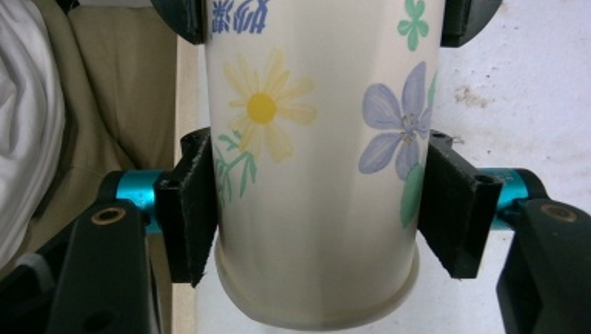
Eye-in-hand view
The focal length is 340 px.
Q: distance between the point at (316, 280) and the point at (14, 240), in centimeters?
28.8cm

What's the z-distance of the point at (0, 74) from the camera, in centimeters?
24.4cm

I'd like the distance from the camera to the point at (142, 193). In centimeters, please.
7.3cm

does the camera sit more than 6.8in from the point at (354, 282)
no

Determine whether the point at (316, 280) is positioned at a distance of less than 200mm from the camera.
yes

